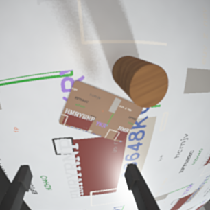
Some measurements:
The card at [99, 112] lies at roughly 0.158 m from the camera.
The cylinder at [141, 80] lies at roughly 0.099 m from the camera.
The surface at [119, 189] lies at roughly 0.241 m from the camera.
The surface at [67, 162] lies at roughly 0.183 m from the camera.
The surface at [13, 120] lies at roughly 0.140 m from the camera.
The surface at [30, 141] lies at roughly 0.157 m from the camera.
